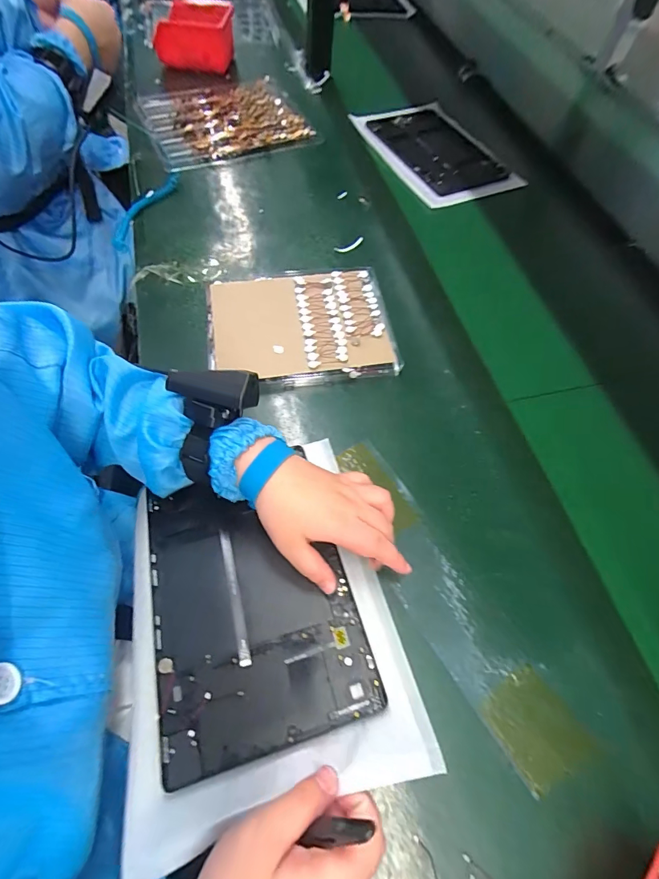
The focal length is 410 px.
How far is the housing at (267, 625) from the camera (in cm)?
33.6
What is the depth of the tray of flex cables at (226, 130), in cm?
74.2
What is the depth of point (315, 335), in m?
0.48
